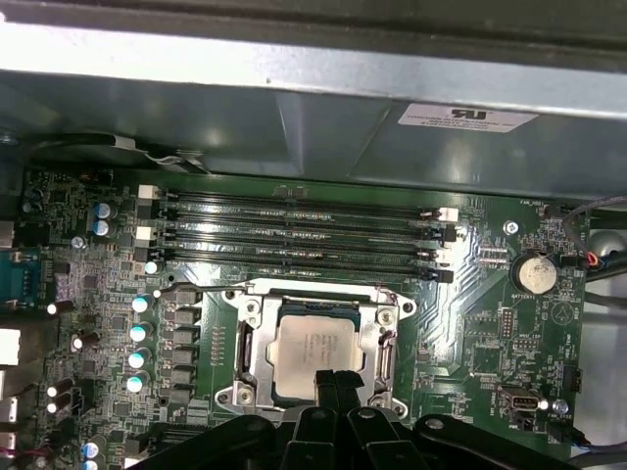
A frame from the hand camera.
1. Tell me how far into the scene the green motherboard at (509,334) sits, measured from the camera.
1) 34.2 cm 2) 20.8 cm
2
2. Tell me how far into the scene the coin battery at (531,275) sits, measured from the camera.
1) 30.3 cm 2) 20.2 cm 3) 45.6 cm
2
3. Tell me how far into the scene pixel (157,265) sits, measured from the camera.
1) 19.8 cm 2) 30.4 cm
1
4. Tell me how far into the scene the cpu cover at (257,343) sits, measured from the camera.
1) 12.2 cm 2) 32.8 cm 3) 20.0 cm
3
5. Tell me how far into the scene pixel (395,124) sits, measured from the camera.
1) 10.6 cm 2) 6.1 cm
1
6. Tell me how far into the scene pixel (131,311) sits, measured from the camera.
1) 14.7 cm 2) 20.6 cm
2
